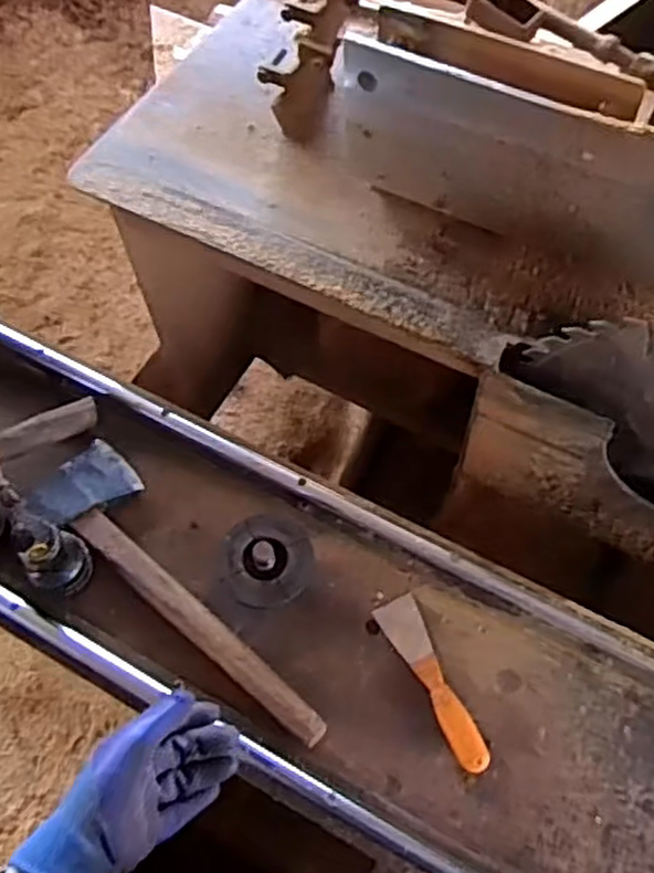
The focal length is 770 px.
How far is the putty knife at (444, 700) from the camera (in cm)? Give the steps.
Opposite edges: (389, 600), (477, 775)
True span across the view ≈ 21.3 cm
Apparent span = sqrt((477 - 389)^2 + (775 - 600)^2) = 196 px
Distance from the camera = focal length * true span / apparent span = 770 * 21.3 / 196 = 83.7 cm
